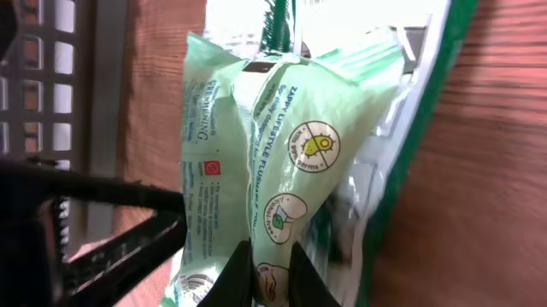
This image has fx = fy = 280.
**From where this photo was taken, how far away is point (85, 180)? Use cm. Tell me briefly.**
Estimated at 9.2 centimetres.

**From where the camera stands, is point (108, 85) or point (408, 276) closer? Answer in a sentence.**
Pretty sure it's point (408, 276).

**What depth does the camera see point (172, 113) at? Use cm. Tell me briefly.**
Approximately 21.7 centimetres.

**How far apart, point to point, are point (85, 180) and point (408, 276)? Use cm. Tell me briefly.**
Close to 11.8 centimetres.

**Depth to point (432, 40), please. Use cm. Answer in a sentence.**
It's 7.9 centimetres away.

